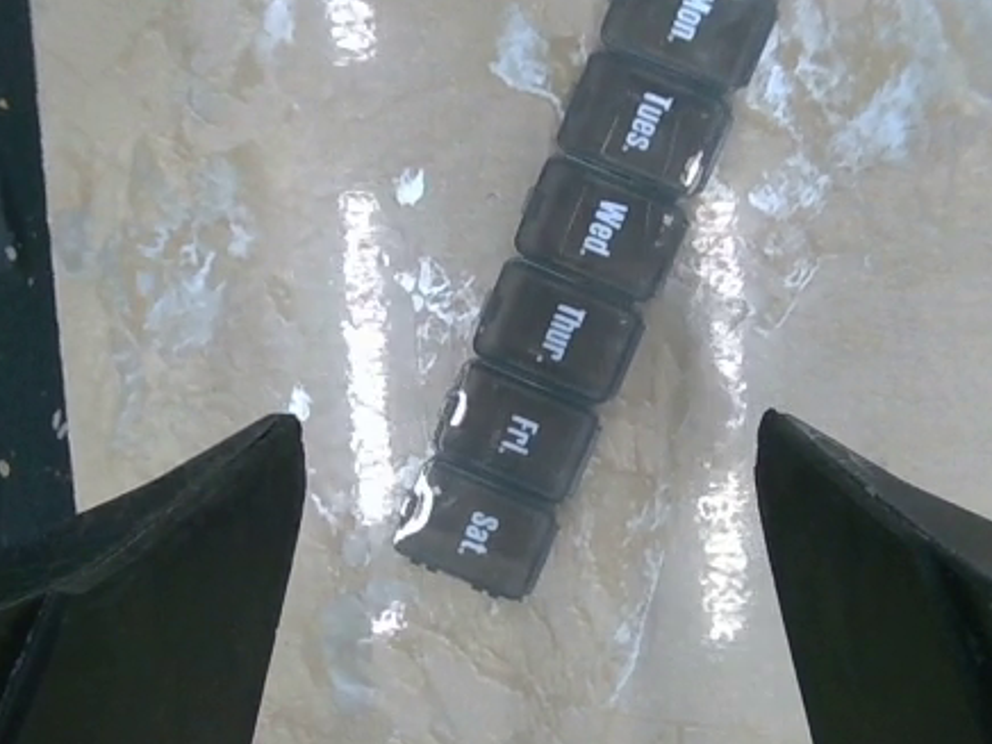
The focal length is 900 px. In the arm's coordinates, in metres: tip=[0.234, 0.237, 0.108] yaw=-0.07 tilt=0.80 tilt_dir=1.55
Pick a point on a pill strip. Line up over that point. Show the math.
Pill strip: pixel (688, 26)
Spot straight below the gripper: (547, 372)
Gap right in the image ≈ 0.035 m
Gap up in the image ≈ 0.087 m
Image right, in the arm's axes = (cos(yaw), sin(yaw)) = (cos(-0.07), sin(-0.07)) = (0.998, -0.070)
Image up, in the arm's axes = (-sin(yaw), cos(yaw)) = (0.070, 0.998)
Move = gap right × image right + gap up × image up = 0.035 × (0.998, -0.070) + 0.087 × (0.070, 0.998) = (0.041, 0.084) m
New position = tip + move = (0.234, 0.237) + (0.041, 0.084) = (0.275, 0.321) m
Length of the move = √(0.041² + 0.084²) = 0.093 m
Lined up to begin with (within 0.02 m)? 0.093 ≥ 0.02, so no
